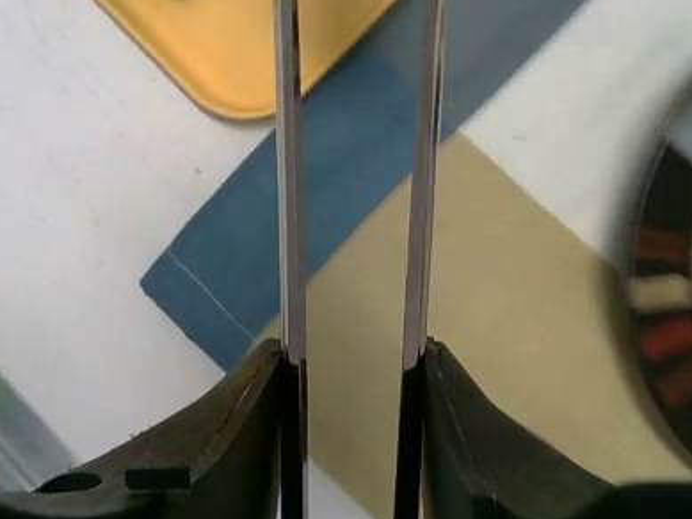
Camera distance of the spot at pixel (370, 484), in cm?
=> 30.7 centimeters
What's the distance from my viewpoint to the spot at pixel (602, 267), in cm?
=> 28.9 centimeters
Need depth of the spot at pixel (450, 496) from the camera. Give it in cm.
=> 7.9 centimeters
how far is the spot at pixel (319, 272) from the spot at pixel (450, 496) in real life
Give it in cm.
=> 23.2 centimeters
Is the spot at pixel (214, 313) less than 14 centimeters away from where the picture was taken?
=> No
How far away from the viewer does the spot at pixel (16, 256) sit, in cm?
=> 33.8 centimeters
What's the z-distance of the spot at pixel (322, 468) from the camera, in cm?
=> 31.1 centimeters
